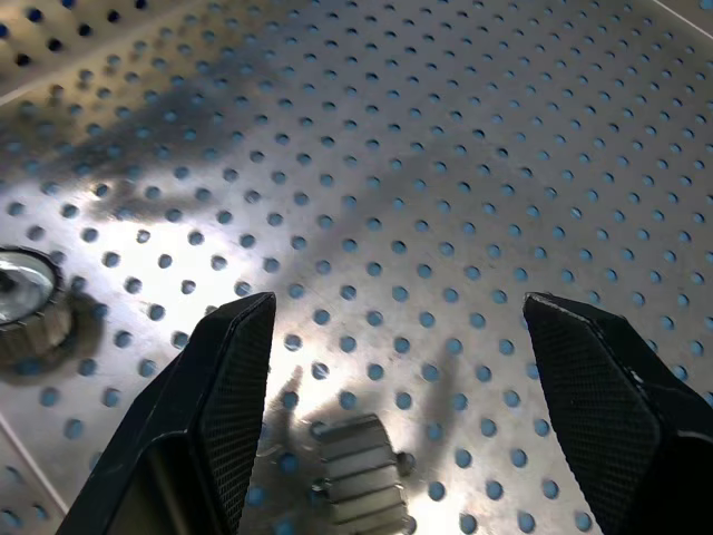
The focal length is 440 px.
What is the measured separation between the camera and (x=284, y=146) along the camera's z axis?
198 mm

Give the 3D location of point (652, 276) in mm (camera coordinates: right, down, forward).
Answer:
(136, 4, 194)

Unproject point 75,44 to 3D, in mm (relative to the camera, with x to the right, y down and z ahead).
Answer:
(-131, -107, 203)

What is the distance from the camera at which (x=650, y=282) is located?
191 millimetres

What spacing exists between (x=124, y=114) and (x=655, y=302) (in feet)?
0.825

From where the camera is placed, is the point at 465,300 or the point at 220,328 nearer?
the point at 220,328

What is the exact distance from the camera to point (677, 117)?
232 millimetres

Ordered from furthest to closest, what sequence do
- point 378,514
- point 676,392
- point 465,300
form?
point 465,300 → point 378,514 → point 676,392

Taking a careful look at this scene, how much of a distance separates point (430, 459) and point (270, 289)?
87 mm

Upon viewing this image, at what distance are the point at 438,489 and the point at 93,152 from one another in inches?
7.66

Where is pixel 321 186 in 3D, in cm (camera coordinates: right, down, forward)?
(-1.3, -3.6, 19.2)

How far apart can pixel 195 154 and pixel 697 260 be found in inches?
9.22

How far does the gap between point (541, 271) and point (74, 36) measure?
0.798ft

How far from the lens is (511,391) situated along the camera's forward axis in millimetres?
169

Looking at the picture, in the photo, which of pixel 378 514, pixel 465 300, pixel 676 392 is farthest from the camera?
pixel 465 300

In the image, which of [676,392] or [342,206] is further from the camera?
[342,206]

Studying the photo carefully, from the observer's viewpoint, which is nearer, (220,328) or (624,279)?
(220,328)

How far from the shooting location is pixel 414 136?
206 mm

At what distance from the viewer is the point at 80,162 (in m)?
0.183

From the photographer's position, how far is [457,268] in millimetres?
185

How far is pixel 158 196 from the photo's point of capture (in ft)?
0.597

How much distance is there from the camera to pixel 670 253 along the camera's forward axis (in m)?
0.200
